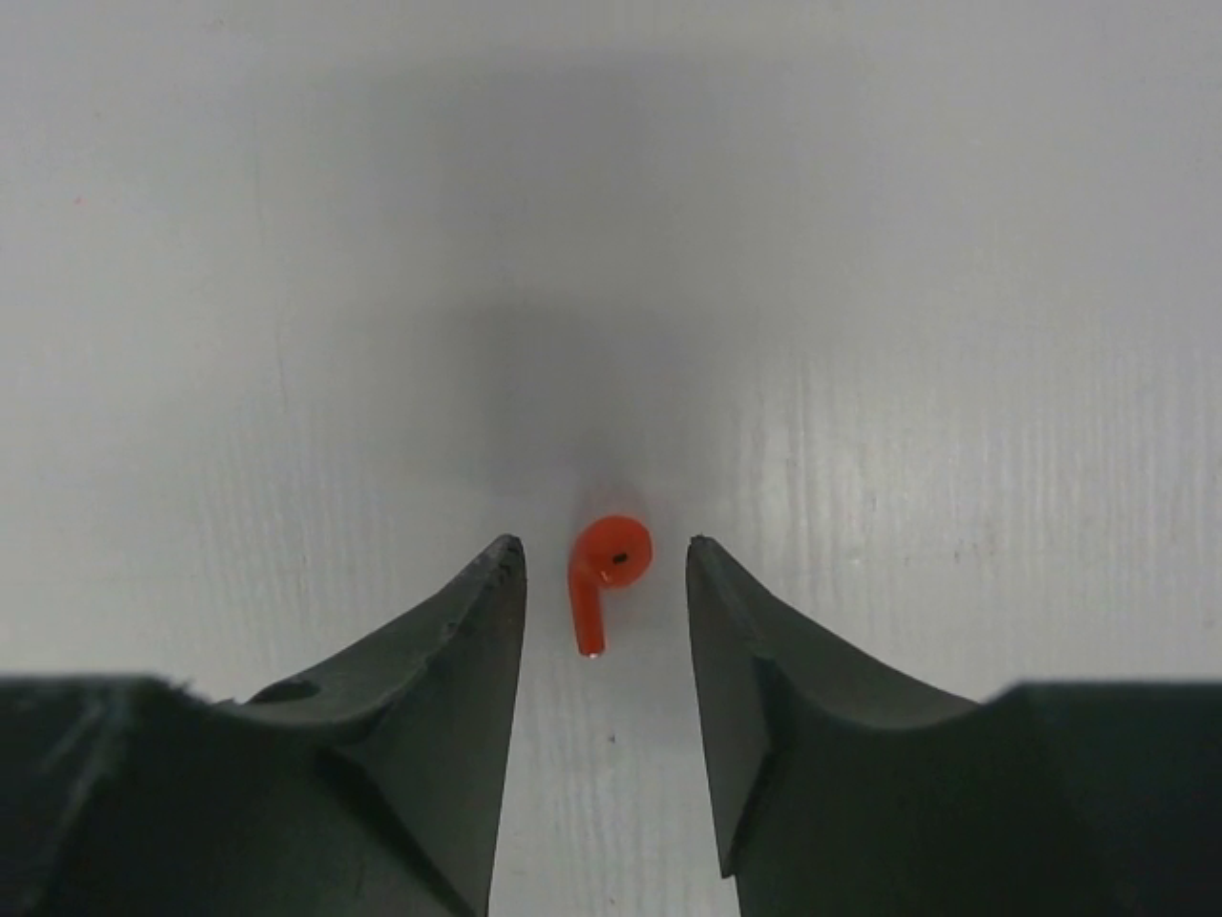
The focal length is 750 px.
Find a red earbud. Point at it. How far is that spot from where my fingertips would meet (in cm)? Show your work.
Where the fingertips would meet: pixel (606, 552), depth ≈ 14.9 cm
Red earbud: pixel (613, 553), depth ≈ 15.7 cm
Forward = object depth - fingertip depth = 15.7 - 14.9 = 0.8 cm
Right of the fingertips ≈ 0.1 cm
Down from the fingertips ≈ 0.1 cm
Total distance = √(forward² + right² + down²) = √(0.8² + 0.1² + 0.1²) = 0.8 cm
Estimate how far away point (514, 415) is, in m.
0.16
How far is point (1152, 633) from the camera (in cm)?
16.5
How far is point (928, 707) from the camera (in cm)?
6.7
